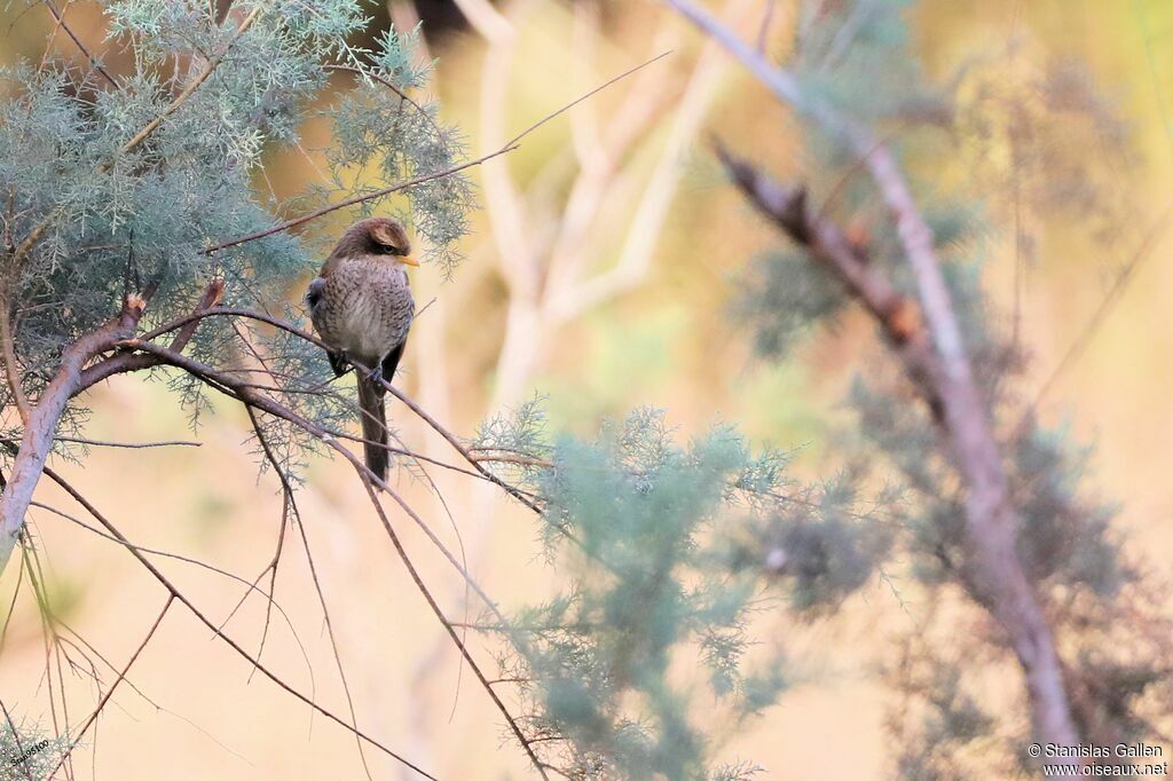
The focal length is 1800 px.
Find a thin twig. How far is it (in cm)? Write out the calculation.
Position in the image: (420, 179)
Opposite edges: (205, 252), (670, 52)
Span in pixels = sqrt((670 - 205)**2 + (252 - 52)**2) = 506 px
Physical span ~ 29.1 cm
Distance from the camera = focal length * physical span / span in pixels = 1800 * 29.1 / 506 = 103.5 cm
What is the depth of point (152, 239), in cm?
106.4
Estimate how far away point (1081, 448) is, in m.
1.235
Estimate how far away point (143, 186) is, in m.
1.039
